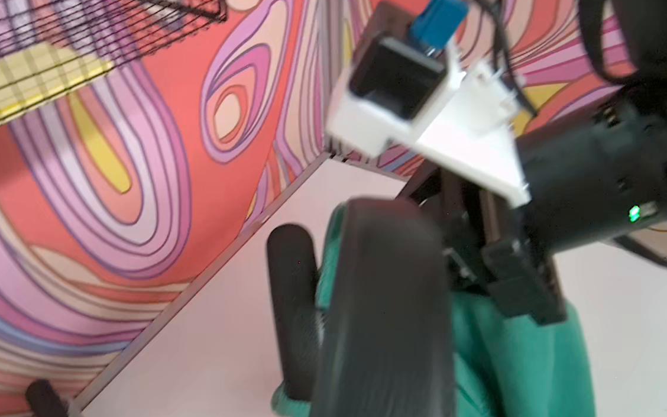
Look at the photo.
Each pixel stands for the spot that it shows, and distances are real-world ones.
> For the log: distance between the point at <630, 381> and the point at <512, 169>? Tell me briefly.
Roughly 42.9 cm.
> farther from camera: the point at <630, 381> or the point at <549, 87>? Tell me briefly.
The point at <549, 87> is the farther one.
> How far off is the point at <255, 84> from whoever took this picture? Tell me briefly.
63.3 cm or so.
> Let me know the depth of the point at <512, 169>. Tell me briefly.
Somewhere near 18.6 cm.
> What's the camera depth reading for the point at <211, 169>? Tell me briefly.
I'd estimate 59.5 cm.
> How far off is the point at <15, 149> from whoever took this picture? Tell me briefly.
It's about 35.7 cm away.
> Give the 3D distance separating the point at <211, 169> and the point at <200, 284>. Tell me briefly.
Around 17.0 cm, point to point.
